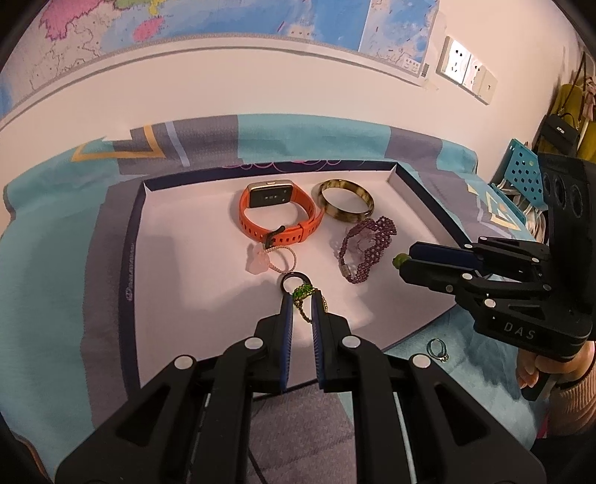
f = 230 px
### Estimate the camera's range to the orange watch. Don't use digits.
Eight inches

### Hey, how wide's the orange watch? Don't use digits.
Three inches

